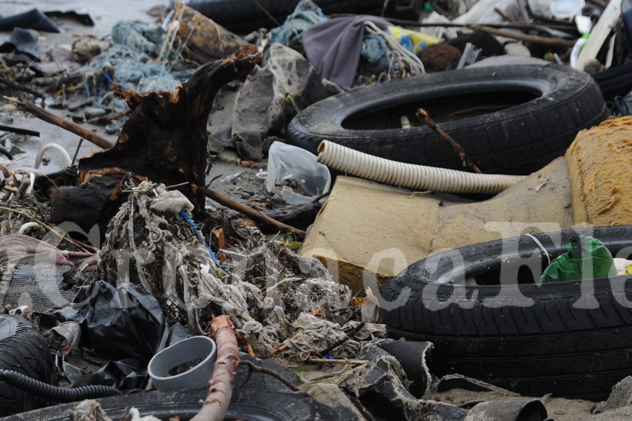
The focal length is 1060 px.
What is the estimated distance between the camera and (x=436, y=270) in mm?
3864

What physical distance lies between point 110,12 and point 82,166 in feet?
14.6

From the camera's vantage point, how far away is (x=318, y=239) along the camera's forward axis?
423 cm

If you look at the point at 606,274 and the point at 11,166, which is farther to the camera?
the point at 11,166

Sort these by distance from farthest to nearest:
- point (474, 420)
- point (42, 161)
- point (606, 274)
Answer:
point (42, 161), point (606, 274), point (474, 420)

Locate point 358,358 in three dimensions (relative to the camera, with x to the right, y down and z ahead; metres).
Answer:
(0.14, 0.48, 3.46)

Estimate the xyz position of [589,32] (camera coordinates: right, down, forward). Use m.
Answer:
(1.71, -1.11, 6.62)

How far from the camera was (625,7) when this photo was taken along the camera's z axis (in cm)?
602

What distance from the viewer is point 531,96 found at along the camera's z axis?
5.49 metres

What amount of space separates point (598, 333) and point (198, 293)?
130 cm

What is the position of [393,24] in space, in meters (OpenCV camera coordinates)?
(0.52, -1.23, 7.09)

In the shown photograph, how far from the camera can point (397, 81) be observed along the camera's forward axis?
576cm

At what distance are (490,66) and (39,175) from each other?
2.47m

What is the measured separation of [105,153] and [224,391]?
2.05m

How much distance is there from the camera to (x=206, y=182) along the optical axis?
517 cm

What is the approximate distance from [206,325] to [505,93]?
2.75 m

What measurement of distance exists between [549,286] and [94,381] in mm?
1505

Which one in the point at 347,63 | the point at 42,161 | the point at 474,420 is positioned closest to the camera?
the point at 474,420

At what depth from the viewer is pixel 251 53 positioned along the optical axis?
168 inches

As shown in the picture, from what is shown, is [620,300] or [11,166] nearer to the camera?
[620,300]

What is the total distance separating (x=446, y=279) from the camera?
3802 millimetres

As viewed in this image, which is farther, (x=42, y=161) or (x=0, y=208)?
(x=42, y=161)

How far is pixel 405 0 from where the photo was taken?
7676 millimetres
